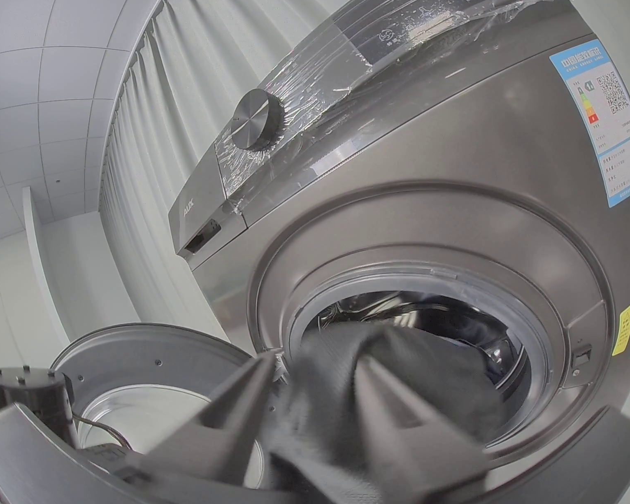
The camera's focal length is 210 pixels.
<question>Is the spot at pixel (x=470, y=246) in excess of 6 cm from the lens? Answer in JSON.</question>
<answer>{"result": true}</answer>
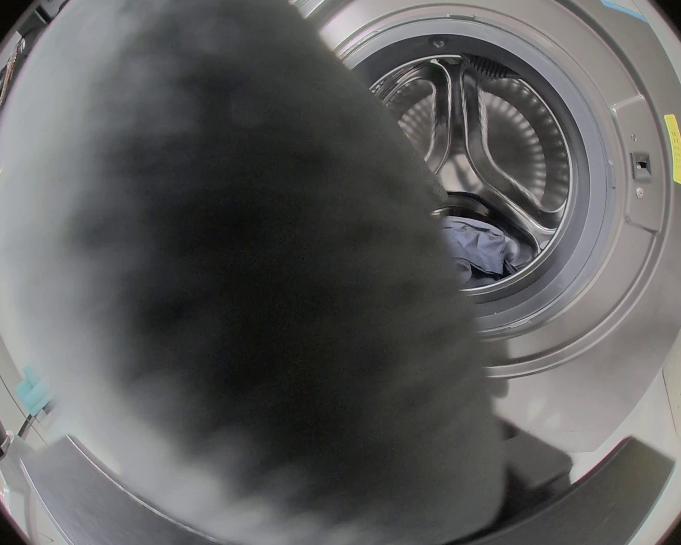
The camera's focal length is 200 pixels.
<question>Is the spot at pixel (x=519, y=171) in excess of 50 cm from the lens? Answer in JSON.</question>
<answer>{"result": false}</answer>
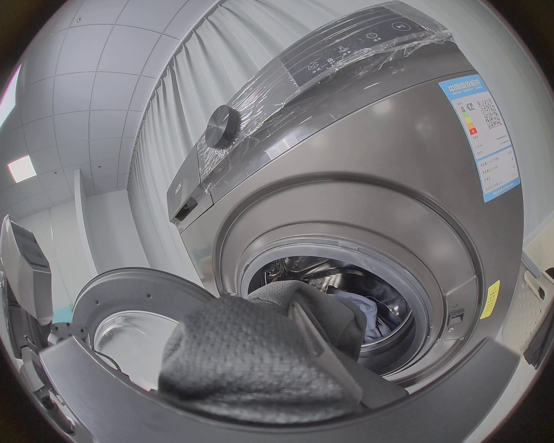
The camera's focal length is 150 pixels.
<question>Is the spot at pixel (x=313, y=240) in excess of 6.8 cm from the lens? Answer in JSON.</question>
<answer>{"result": true}</answer>
